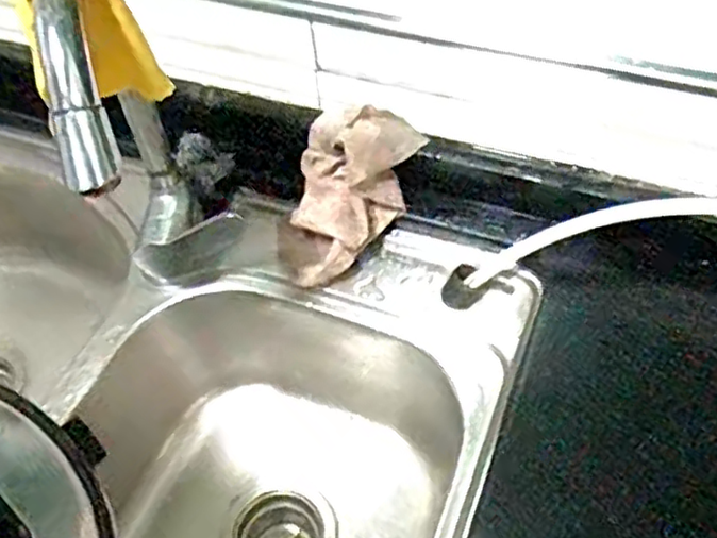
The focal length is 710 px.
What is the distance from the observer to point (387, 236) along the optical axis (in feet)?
2.080

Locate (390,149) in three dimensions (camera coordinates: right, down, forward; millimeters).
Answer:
(28, -103, 614)

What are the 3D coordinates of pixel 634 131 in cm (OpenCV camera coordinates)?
(22.5, -11.2, 58.3)

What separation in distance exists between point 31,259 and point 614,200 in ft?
2.283

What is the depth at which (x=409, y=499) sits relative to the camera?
668 millimetres

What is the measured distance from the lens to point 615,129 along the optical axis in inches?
23.13

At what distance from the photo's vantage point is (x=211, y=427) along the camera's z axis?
2.371 ft

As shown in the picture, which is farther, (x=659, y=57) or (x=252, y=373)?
(x=252, y=373)

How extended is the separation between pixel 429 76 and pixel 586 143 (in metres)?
0.144

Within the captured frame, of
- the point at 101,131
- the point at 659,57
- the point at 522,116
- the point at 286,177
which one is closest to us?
the point at 101,131

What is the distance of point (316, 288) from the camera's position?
24.42 inches

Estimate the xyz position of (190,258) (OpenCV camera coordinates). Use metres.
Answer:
(-0.148, -0.009, 0.631)

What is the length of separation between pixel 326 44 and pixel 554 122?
0.667 ft

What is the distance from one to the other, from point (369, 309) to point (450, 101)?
19.4 centimetres

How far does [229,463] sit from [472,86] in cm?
43.4

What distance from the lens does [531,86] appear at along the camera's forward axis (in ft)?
1.966

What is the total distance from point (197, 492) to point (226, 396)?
9.9 centimetres

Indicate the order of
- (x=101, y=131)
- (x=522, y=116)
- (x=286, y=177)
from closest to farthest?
1. (x=101, y=131)
2. (x=522, y=116)
3. (x=286, y=177)

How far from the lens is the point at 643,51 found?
558 mm

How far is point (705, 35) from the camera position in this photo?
1.752 ft

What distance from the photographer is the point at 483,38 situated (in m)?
0.598

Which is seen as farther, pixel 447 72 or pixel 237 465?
pixel 237 465

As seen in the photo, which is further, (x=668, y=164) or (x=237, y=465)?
(x=237, y=465)
